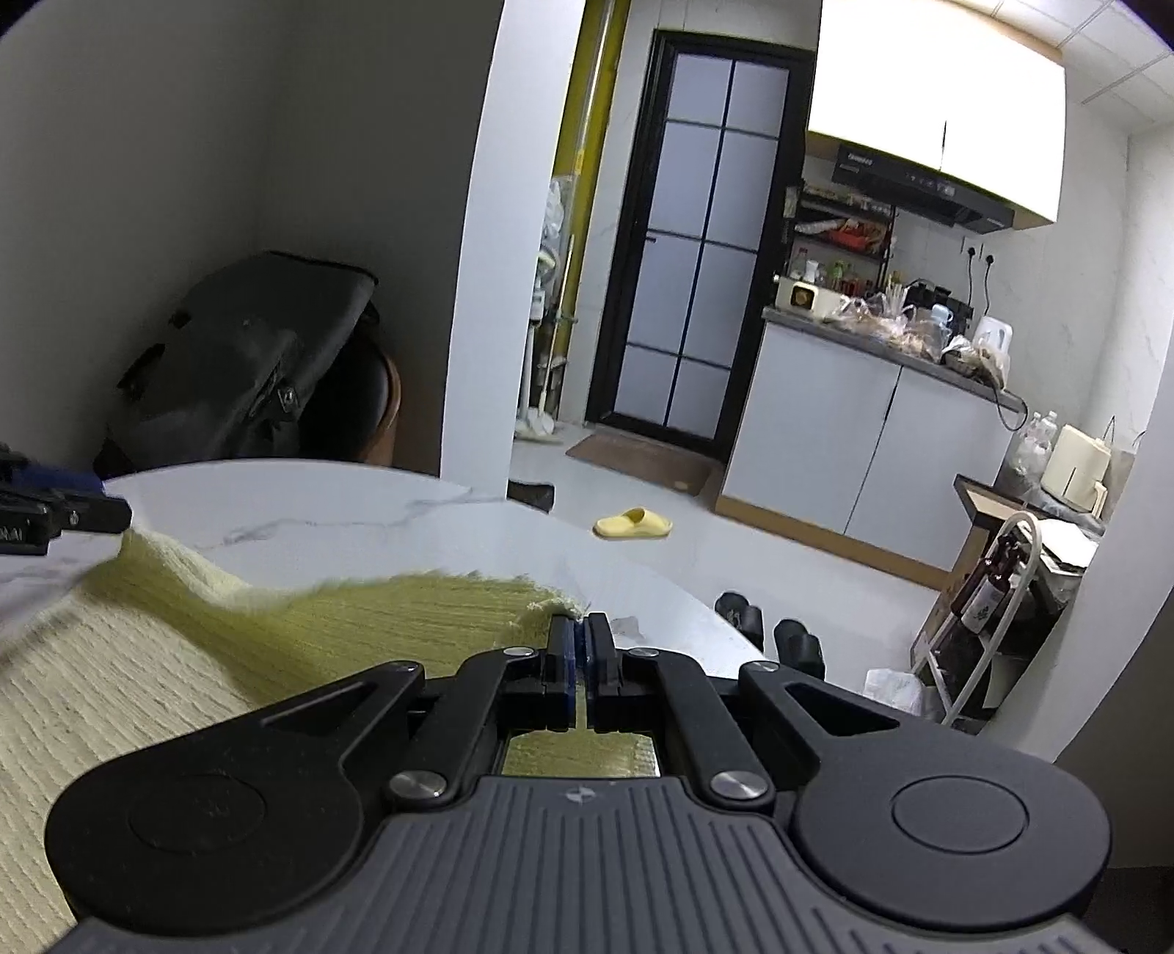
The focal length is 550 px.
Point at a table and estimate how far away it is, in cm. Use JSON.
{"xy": [331, 514], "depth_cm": 32.9}
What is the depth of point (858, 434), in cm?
166.5
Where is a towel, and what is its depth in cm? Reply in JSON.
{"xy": [221, 661], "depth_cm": 16.5}
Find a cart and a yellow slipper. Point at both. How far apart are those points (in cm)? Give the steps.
Cart: pixel (1032, 572), depth ≈ 75.1 cm
Yellow slipper: pixel (633, 523), depth ≈ 179.6 cm
Gap across the image ≈ 67.5 cm
Depth gap = 179.6 - 75.1 = 104.5 cm
Total distance = √(gap across the image² + depth gap²) = √(67.5² + 104.5²) = 124.4 cm
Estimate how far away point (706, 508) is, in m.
2.04
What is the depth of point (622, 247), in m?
2.22
